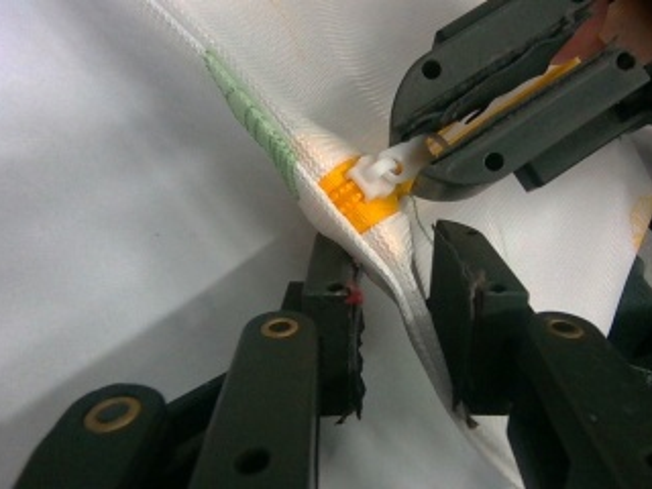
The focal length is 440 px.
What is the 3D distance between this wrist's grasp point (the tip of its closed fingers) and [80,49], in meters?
0.098

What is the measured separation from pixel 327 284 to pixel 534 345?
37 mm

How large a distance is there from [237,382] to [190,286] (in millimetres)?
52

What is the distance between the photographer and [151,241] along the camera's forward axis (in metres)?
0.107

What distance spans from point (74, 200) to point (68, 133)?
0.057 ft

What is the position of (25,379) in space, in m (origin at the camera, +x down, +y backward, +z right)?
(0.026, -0.088, -0.058)

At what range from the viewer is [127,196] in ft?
0.356

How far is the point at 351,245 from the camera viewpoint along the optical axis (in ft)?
0.314

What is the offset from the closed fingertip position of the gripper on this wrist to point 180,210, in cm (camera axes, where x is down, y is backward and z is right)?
(-1.5, -0.2, -5.4)

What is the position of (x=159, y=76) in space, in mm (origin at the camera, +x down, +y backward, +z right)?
(-47, -125, -46)

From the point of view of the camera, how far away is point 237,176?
0.127 m

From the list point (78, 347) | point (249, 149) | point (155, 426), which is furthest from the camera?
point (249, 149)

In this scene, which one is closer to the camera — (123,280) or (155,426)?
(155,426)

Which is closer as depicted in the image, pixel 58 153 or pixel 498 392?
pixel 498 392

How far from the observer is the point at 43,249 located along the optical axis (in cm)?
9.7

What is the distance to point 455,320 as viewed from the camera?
8.1 cm

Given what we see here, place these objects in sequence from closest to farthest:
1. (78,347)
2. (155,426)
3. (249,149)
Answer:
(155,426) < (78,347) < (249,149)

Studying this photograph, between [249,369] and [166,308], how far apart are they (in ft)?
0.157

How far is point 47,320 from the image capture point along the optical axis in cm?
9.3

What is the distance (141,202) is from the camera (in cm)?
11.0

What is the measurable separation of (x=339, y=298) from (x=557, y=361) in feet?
0.118

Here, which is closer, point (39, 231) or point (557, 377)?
point (557, 377)

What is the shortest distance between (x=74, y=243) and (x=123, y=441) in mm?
61

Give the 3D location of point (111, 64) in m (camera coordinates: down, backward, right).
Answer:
(-0.048, -0.119, -0.056)

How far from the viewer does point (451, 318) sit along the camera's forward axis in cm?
8.3

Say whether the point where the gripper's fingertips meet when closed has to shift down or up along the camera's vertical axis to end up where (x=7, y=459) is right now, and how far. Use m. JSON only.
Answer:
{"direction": "down", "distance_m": 0.033}
